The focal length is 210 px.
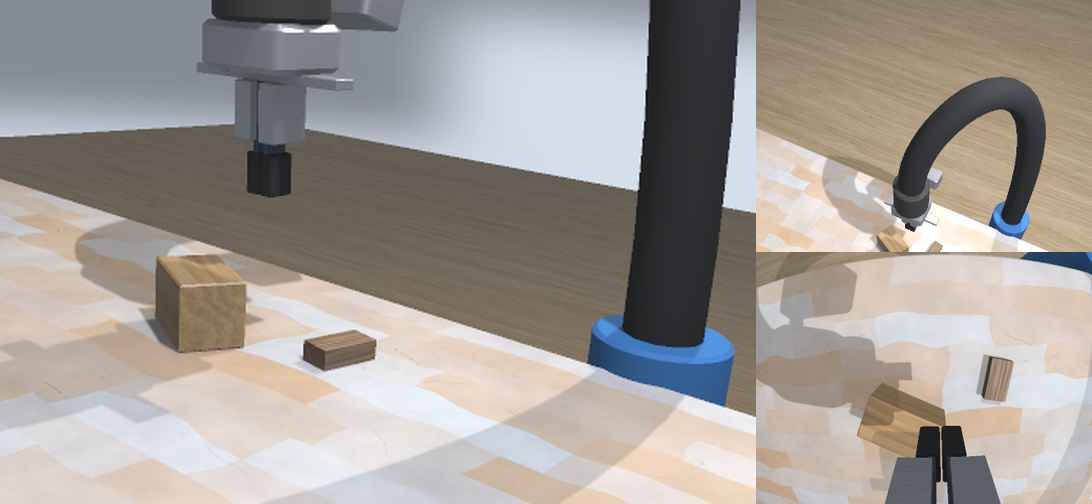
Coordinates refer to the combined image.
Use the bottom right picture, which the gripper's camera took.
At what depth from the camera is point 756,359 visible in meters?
0.210

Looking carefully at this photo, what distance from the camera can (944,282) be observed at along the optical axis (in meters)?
0.181

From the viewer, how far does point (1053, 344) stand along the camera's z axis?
187 millimetres

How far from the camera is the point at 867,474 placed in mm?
235

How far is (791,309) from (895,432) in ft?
0.573

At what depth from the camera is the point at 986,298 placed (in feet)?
0.598

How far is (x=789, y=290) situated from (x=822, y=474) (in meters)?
0.231

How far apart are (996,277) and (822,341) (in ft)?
0.605

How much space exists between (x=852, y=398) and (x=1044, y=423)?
213mm

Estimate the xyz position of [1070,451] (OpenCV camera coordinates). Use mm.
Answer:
(188, 97, 215)

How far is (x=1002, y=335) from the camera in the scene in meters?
0.189

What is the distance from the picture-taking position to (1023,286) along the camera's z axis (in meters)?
0.176

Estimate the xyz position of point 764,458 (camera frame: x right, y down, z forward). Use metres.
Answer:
(-0.249, 0.121, 0.246)

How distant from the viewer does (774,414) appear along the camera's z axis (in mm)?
226
